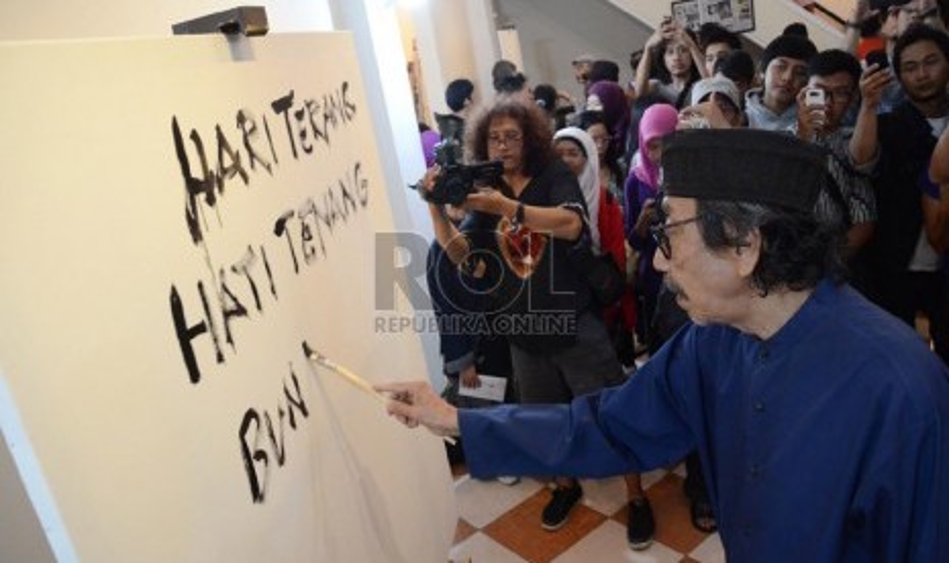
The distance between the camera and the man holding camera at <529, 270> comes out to 299 centimeters.
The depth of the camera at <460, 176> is 270 centimeters.
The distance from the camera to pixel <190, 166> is 166 centimeters.
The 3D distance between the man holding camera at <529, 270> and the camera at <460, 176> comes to 45 centimeters.
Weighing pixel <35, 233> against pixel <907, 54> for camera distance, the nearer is pixel <35, 233>.
